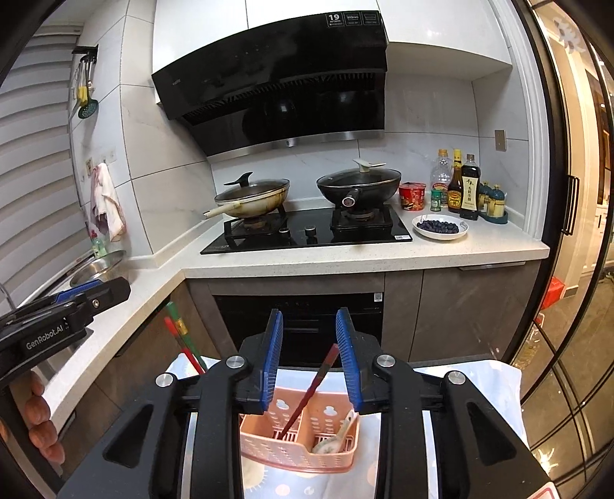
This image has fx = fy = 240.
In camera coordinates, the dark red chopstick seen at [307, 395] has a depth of 21.7 cm.
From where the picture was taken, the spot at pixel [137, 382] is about 49.5 cm away.
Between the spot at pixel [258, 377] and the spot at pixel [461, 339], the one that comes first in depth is the spot at pixel [258, 377].
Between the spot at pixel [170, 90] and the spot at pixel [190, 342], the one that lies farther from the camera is the spot at pixel [170, 90].
